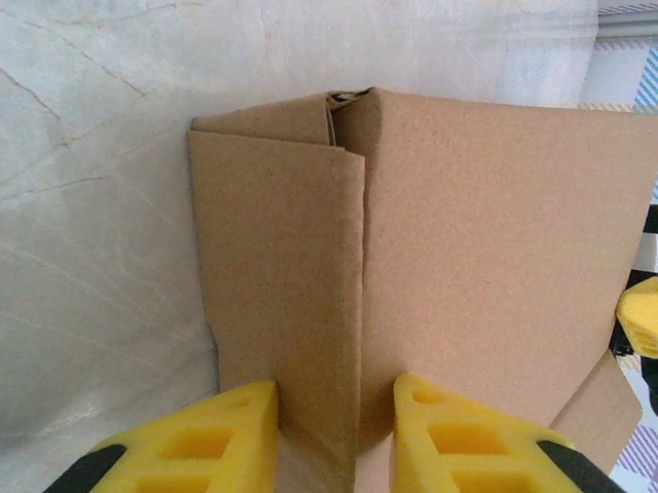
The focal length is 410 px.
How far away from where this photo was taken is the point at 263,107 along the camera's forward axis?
7.3 centimetres

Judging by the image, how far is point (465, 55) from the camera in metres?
0.209

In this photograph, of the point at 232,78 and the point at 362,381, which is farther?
the point at 232,78

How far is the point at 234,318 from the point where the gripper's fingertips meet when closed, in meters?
0.028

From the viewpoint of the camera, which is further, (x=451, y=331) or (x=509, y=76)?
(x=509, y=76)

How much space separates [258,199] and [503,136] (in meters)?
0.058

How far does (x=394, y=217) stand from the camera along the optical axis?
0.234 ft

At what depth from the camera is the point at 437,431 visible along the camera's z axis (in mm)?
70

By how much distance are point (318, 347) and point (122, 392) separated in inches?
2.02

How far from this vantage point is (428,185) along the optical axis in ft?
0.250

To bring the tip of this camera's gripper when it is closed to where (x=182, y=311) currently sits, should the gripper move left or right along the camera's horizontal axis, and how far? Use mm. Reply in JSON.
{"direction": "left", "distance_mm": 36}

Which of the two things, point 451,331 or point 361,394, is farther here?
point 451,331

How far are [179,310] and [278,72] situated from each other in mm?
67

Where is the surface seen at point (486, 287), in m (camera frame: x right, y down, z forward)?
(0.043, 0.010, 0.107)

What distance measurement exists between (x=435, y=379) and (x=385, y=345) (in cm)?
2.8

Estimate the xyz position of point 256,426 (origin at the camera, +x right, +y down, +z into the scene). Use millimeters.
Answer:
(-11, 31, 69)

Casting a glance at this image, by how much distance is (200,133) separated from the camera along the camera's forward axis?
85 millimetres

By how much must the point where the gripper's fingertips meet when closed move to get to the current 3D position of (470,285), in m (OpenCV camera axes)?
(0.036, -0.026, 0.007)

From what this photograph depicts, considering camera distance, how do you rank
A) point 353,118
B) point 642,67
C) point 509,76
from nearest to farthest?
point 353,118
point 509,76
point 642,67

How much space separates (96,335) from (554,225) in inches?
5.32

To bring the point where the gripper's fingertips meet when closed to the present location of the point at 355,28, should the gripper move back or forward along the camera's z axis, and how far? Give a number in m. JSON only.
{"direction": "forward", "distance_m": 0.036}

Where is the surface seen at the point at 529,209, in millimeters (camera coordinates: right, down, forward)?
(58, -11, 113)

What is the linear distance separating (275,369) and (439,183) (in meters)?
0.052

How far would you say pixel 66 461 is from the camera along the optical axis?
3.39 inches

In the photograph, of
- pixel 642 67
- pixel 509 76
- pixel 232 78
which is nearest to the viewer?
pixel 232 78

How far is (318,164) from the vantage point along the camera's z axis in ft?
0.211

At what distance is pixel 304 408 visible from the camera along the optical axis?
0.083 meters
